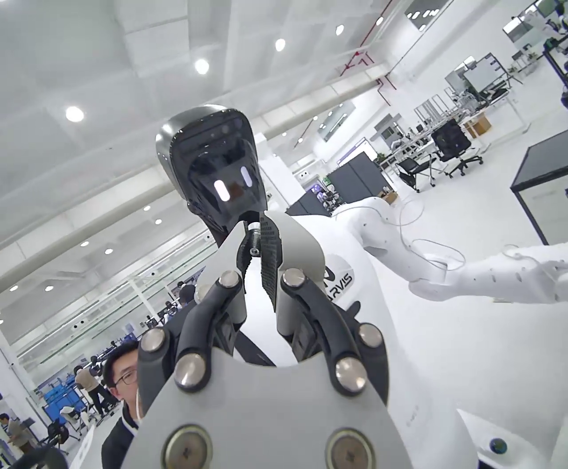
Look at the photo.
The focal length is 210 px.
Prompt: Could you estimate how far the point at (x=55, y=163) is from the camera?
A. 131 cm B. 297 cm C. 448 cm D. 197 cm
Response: B.

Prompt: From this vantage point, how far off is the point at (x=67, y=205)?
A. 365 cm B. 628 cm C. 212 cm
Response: A.

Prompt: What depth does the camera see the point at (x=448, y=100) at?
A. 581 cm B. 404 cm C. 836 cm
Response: B.

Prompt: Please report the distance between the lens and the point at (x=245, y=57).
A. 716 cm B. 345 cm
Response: B.

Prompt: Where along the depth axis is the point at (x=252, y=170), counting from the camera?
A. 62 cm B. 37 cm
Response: B.

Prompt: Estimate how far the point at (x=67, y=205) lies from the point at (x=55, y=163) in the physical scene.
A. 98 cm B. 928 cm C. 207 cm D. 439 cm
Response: A.

